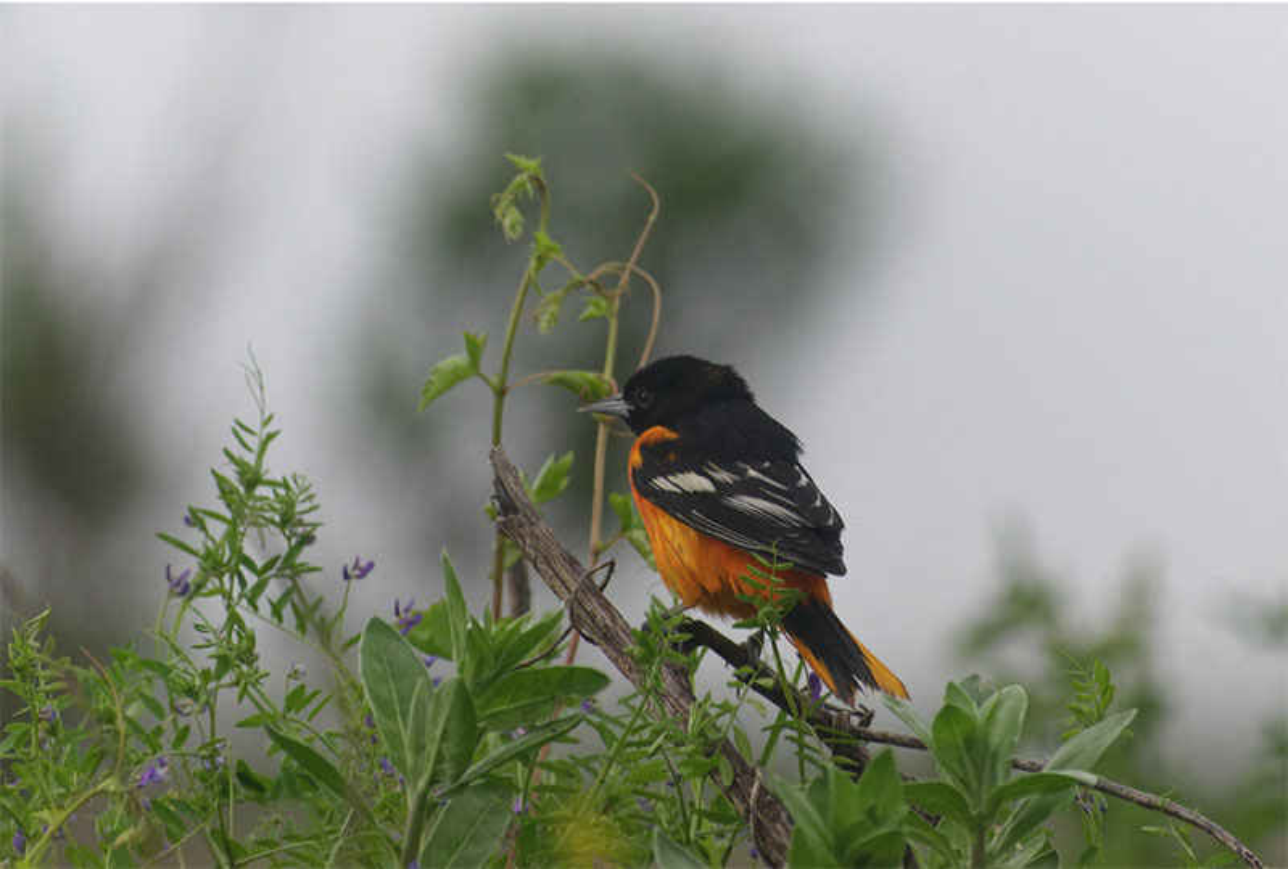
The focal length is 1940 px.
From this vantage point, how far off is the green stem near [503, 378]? Approximately 68.7 cm.
